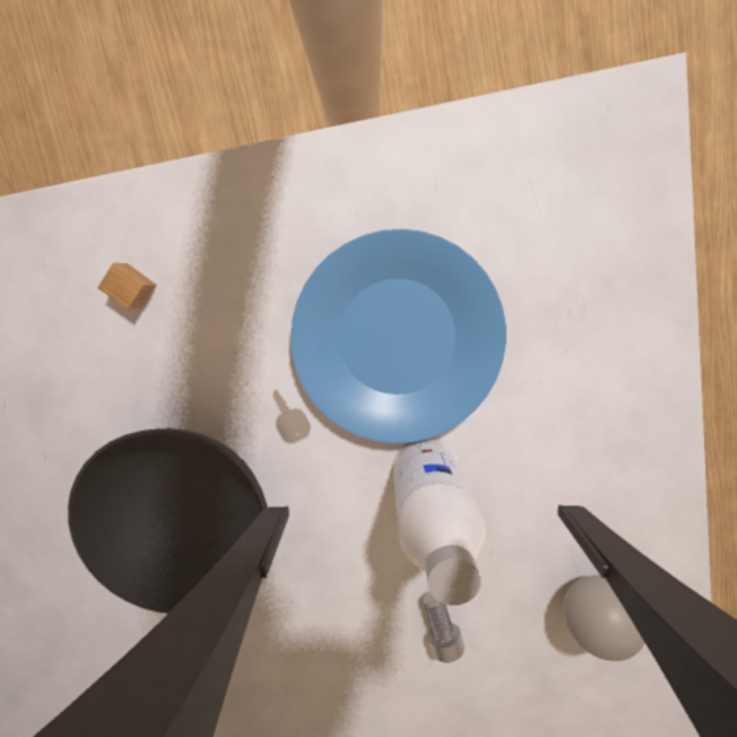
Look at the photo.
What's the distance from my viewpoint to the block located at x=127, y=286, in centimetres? Approximately 36.2 cm.
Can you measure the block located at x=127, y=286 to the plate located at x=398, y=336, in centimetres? That's roughly 22.1 cm.
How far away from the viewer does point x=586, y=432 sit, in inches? I'd say 15.9 in.
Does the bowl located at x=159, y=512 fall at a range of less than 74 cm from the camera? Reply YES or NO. YES
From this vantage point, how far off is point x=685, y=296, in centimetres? The depth is 37.9 cm.
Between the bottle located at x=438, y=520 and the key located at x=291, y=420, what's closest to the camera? The bottle sits closer.
